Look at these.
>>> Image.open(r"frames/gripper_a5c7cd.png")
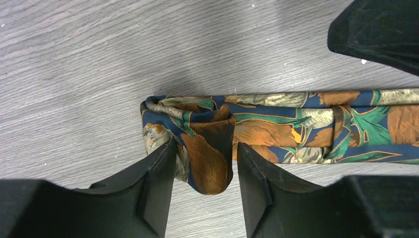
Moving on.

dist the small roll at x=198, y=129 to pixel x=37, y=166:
18 centimetres
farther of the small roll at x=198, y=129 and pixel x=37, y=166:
pixel x=37, y=166
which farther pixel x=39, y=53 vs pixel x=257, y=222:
pixel x=39, y=53
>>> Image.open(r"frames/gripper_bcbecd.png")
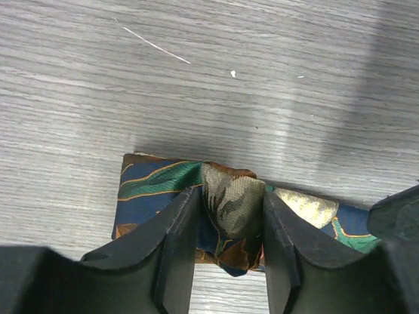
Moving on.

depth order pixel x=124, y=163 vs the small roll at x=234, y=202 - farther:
pixel x=124, y=163
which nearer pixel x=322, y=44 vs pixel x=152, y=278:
pixel x=152, y=278
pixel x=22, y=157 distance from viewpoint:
18 centimetres
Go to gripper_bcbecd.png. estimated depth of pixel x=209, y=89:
17 centimetres
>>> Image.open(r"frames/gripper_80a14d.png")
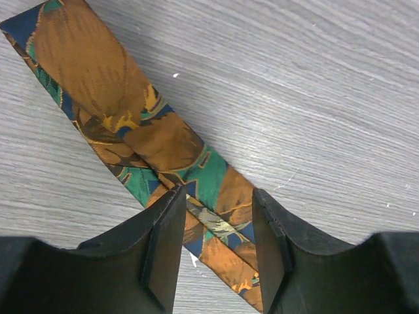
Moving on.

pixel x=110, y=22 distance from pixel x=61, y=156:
8 centimetres
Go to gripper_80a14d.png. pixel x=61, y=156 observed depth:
16 centimetres
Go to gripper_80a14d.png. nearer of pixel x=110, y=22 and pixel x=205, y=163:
pixel x=110, y=22
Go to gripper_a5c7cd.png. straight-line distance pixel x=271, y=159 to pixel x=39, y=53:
20 centimetres
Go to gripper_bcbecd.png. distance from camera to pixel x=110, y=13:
16 centimetres
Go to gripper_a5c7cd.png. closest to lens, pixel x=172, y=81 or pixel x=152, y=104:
pixel x=152, y=104
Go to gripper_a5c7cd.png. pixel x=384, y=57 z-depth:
8 centimetres
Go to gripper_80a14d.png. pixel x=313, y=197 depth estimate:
21 centimetres
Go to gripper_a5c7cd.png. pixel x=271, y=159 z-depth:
18 centimetres
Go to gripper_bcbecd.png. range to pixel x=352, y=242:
18 centimetres
